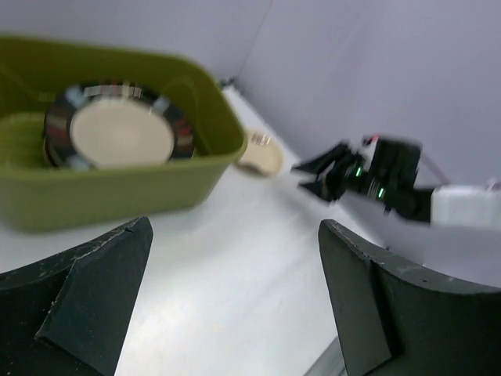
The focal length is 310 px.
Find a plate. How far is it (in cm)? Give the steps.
Location: (110, 124)
Edge pixels: (44, 129), (187, 119)
Size in pixels = √((187 - 44)² + (129 - 119)²) = 143 px
Real size ≈ 22.1 cm
Depth = focal length · real size / size in pixels = 310 · 22.1 / 143 = 47.9 cm
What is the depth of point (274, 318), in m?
0.522
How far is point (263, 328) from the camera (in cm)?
50.3
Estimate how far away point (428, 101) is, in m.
0.634
